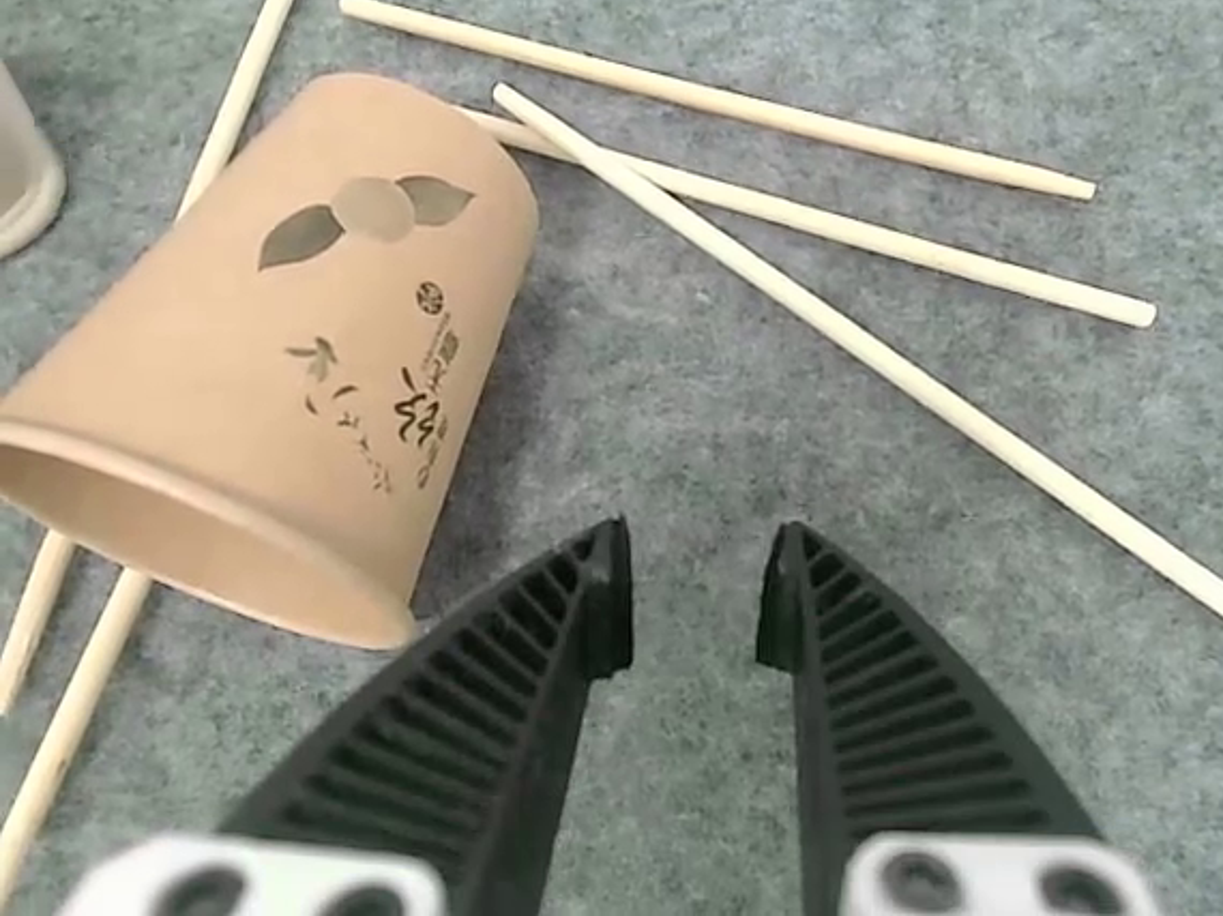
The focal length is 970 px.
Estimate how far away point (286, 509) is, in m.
0.136
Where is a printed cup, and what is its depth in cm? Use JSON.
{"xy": [303, 378], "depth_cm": 14.5}
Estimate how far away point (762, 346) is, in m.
0.210
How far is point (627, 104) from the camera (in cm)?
23.9
